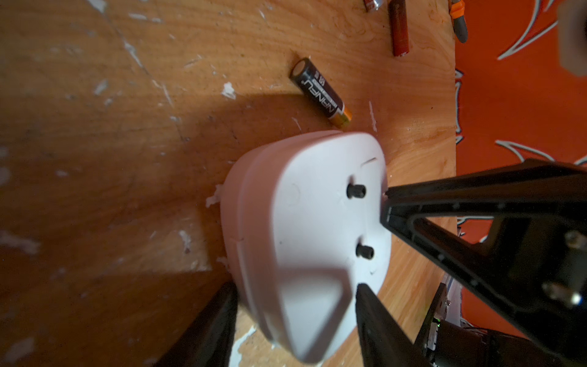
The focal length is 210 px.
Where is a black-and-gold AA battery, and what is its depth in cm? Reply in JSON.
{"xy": [306, 77], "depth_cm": 11.2}
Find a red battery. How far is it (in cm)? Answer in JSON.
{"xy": [398, 18], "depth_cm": 20.2}
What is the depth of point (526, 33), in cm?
39.5
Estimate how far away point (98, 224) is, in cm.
6.5
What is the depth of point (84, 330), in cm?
6.4
